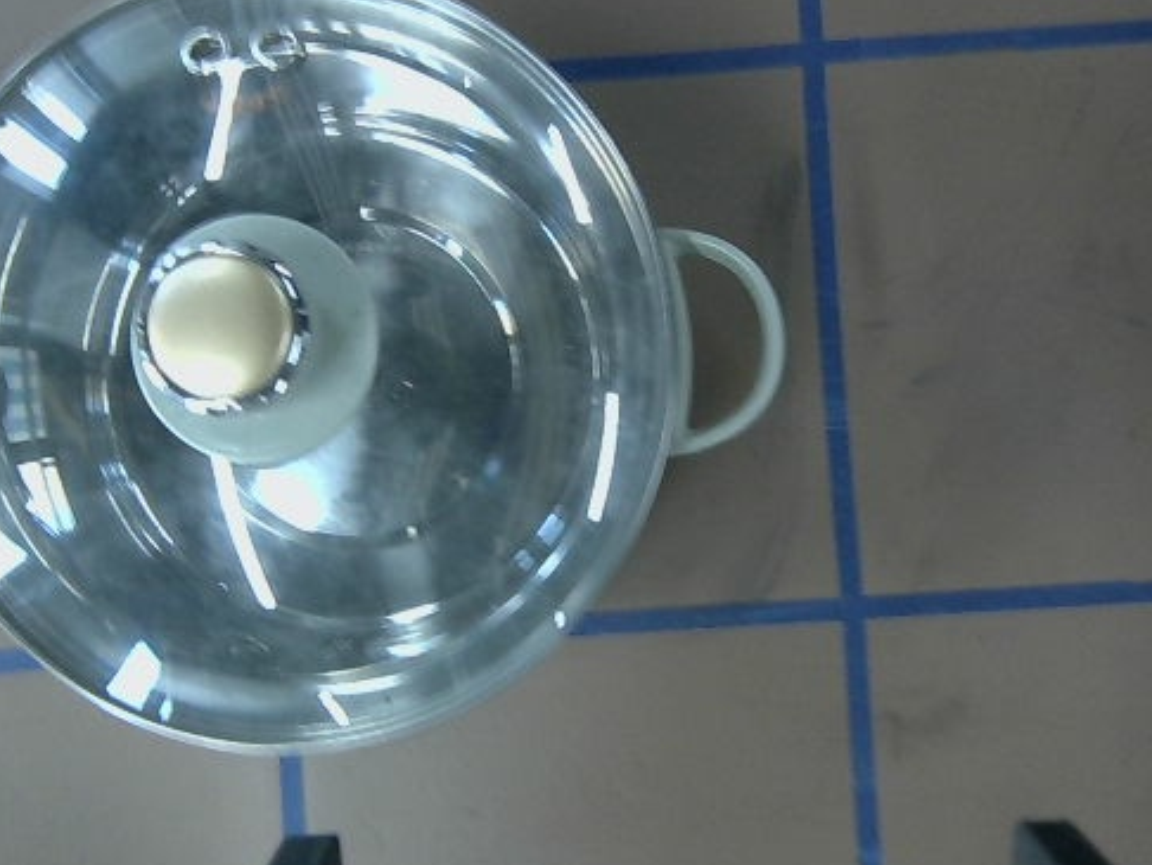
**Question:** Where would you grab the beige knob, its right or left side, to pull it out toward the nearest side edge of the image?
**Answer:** Left.

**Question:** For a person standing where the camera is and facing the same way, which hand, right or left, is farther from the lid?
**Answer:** Right.

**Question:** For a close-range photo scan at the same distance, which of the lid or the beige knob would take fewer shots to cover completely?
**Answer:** The beige knob.

